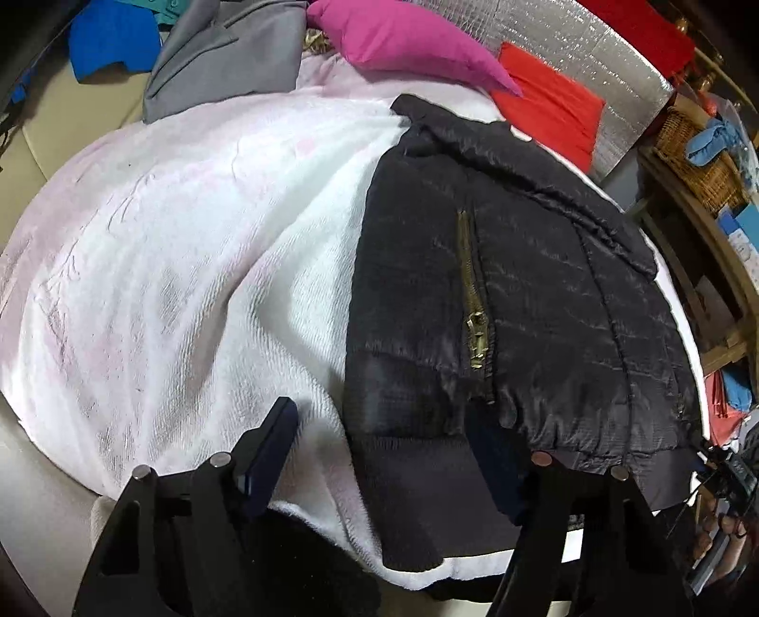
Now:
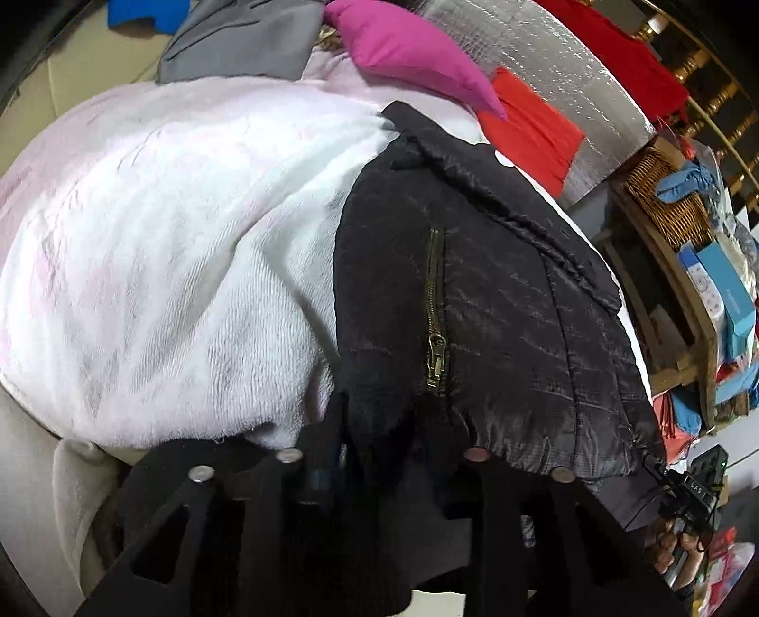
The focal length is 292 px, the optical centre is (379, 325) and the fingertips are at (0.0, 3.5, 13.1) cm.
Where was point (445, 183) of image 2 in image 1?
[466, 167]
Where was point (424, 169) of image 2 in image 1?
[441, 156]
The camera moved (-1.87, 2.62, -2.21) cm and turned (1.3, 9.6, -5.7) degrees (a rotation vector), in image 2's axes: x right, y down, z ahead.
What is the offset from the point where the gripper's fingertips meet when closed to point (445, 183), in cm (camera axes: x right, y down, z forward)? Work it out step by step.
Match in image 1: (466, 167)
Lens distortion: too large to triangulate
Depth ≈ 28.0 cm
Right of the camera ≈ 7.0 cm
Down from the camera ≈ -15.1 cm
From the fingertips = (right, down, depth) - fingertips = (7.0, -15.1, 28.0) - (0.0, 3.5, 13.1) = (7.0, -18.6, 14.9) cm
If I closed now, would that point be between the fingertips? no
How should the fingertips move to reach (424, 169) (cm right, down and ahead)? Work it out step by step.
Match in image 1: (441, 156)
Lens distortion: too large to triangulate
Depth ≈ 27.2 cm
Right of the camera ≈ 4.7 cm
Down from the camera ≈ -16.3 cm
From the fingertips = (right, down, depth) - fingertips = (4.7, -16.3, 27.2) - (0.0, 3.5, 13.1) = (4.7, -19.8, 14.1) cm
If I closed now, would that point be between the fingertips? no
